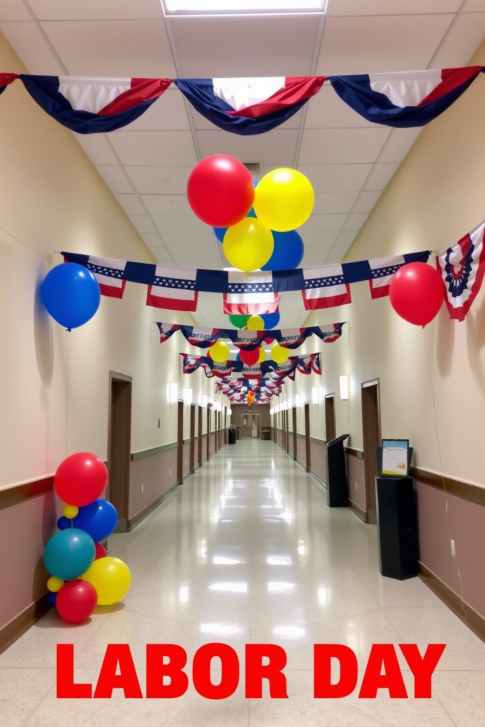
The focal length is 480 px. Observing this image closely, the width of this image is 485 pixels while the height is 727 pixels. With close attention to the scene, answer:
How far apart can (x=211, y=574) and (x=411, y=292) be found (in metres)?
3.31

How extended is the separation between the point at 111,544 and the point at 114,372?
211 cm

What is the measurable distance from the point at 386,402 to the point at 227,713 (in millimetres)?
4175

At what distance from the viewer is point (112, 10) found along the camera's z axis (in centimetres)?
312

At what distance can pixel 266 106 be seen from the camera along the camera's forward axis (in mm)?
2709

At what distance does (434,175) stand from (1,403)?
3.88 meters

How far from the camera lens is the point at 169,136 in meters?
4.48

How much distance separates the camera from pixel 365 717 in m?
2.41

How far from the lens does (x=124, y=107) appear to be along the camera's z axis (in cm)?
278

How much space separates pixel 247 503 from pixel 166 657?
6.09 m

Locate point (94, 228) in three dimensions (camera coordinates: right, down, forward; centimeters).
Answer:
(-158, -143, 515)

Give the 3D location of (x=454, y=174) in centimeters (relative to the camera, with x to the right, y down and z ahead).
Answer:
(164, -147, 376)

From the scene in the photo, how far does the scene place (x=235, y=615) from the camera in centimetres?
374

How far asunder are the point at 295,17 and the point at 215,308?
8520 millimetres

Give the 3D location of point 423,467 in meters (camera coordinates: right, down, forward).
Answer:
(1.73, 1.00, 4.63)

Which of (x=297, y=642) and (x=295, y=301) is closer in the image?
(x=297, y=642)

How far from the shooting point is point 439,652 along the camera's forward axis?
3.09m

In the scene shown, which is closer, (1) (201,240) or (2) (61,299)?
(2) (61,299)

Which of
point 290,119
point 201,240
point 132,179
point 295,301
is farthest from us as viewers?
point 295,301

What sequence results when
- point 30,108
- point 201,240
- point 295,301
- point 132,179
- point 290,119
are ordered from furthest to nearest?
point 295,301, point 201,240, point 132,179, point 290,119, point 30,108

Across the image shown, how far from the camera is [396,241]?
533cm

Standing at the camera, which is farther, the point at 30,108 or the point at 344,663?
the point at 30,108

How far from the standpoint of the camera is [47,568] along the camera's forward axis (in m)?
3.60
